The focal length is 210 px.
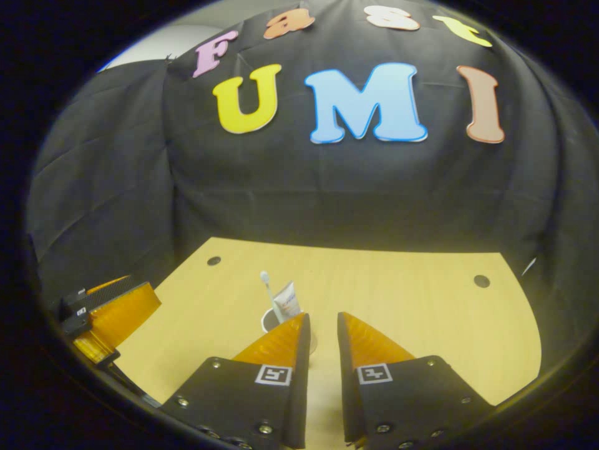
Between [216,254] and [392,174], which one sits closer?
[392,174]

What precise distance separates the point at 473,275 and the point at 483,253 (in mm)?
144

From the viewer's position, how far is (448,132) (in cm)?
38.7

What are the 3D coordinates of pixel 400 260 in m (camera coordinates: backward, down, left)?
(-0.545, 0.113, -0.298)

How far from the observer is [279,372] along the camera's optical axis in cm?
6.3

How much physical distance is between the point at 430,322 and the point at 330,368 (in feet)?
0.80

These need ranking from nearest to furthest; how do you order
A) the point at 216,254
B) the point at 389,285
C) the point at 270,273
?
1. the point at 389,285
2. the point at 270,273
3. the point at 216,254

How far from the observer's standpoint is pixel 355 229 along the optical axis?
2.100 feet

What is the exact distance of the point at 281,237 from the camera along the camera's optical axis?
79.1cm

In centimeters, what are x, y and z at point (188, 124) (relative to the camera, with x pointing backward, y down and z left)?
(-75.1, -54.6, 52.6)

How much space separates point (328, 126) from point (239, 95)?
1.264 feet

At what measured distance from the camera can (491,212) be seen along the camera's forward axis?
415 millimetres

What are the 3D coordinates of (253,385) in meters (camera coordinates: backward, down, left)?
(-0.053, 0.068, 0.020)

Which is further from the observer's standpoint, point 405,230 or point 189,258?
point 189,258

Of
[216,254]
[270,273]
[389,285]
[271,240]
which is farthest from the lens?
[271,240]

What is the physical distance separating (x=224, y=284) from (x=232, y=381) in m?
0.54

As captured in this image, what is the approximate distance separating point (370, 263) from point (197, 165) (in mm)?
851

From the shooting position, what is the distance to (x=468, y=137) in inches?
14.39

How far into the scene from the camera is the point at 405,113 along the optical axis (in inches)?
16.56

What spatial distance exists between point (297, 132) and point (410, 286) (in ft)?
1.96

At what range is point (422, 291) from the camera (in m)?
0.42

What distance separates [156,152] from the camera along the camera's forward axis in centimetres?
86.7
